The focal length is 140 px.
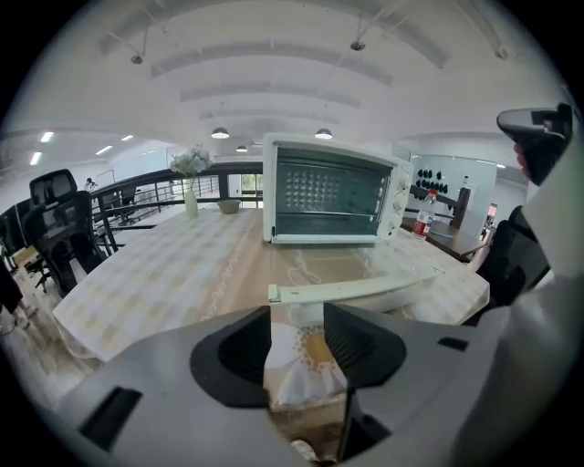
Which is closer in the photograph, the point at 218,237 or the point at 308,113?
the point at 218,237

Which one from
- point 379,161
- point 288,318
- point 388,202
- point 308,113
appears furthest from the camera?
point 308,113

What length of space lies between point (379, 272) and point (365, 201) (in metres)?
0.27

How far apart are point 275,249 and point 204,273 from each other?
169 mm

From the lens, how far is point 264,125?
15.081 feet

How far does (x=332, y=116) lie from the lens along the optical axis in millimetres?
3899

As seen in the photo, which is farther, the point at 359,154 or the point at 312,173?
the point at 312,173

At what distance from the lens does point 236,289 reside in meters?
0.21

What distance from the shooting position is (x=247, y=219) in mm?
562

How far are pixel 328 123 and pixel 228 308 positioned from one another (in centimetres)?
624.2

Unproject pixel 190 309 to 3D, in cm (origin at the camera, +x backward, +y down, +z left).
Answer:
(-15.6, 10.8, 15.0)

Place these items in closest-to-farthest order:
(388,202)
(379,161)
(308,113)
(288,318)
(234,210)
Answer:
(288,318) < (379,161) < (388,202) < (234,210) < (308,113)

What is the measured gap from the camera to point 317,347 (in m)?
0.13

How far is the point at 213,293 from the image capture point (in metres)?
0.19

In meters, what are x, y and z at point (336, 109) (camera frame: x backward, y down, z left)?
(-3.514, -4.148, -1.393)

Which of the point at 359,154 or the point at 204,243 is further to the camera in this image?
the point at 204,243

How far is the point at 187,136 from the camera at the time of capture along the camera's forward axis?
3.52 metres

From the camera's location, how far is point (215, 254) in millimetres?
302

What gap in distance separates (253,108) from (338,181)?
17.431 ft

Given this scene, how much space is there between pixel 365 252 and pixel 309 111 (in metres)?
5.50

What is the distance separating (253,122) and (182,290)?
6.26m

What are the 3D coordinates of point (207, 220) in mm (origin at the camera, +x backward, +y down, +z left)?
(-526, -62, 367)

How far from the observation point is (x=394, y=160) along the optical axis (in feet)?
0.94
